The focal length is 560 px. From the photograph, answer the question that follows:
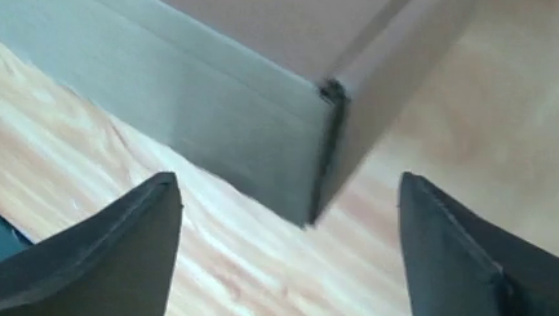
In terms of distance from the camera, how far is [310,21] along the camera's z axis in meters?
0.106

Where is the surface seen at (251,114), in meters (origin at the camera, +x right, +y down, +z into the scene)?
(-0.006, -0.009, 0.113)

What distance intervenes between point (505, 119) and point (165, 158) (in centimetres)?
14.2

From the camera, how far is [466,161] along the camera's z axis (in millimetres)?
188

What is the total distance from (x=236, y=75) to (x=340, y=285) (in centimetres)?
13.7

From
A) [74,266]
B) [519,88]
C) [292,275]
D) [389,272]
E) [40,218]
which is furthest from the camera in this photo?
[40,218]

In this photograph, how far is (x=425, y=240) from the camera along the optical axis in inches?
4.66

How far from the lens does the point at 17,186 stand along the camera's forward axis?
29.7 cm

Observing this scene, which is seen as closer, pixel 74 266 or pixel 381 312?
pixel 74 266

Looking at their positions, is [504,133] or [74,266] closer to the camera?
[74,266]

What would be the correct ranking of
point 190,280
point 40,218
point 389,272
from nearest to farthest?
point 389,272 → point 190,280 → point 40,218

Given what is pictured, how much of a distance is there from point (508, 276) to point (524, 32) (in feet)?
0.381

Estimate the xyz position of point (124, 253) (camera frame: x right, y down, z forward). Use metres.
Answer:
(-0.028, 0.017, 0.103)

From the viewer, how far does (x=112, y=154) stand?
26.1 cm

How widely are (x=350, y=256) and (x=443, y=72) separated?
0.259 feet

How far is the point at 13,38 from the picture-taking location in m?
0.153

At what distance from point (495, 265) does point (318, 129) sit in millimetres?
39

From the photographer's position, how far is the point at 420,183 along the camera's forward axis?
13.1 cm

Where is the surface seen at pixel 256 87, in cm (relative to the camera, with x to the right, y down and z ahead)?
(-0.4, -1.4, 10.6)

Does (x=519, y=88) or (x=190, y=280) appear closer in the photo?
(x=519, y=88)

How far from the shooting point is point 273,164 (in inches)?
4.72

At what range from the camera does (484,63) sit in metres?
0.178
